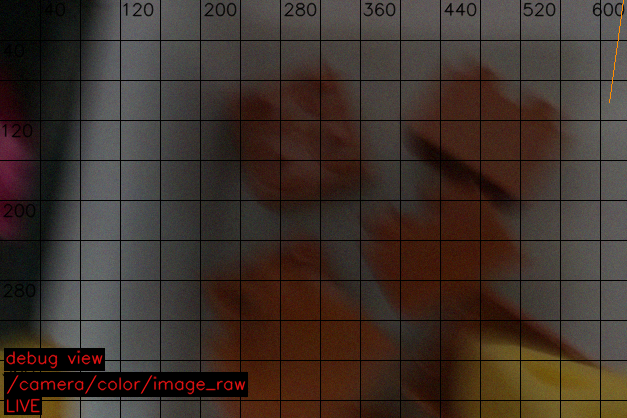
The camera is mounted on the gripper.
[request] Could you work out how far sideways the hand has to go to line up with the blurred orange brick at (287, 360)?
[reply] right by 0.5 cm
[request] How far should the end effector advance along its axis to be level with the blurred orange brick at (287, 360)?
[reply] 3.8 cm
